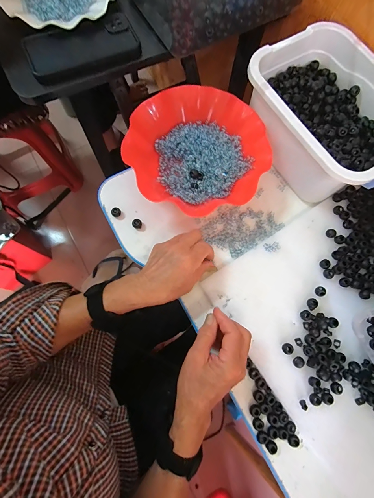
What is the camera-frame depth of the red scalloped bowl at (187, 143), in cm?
43.5
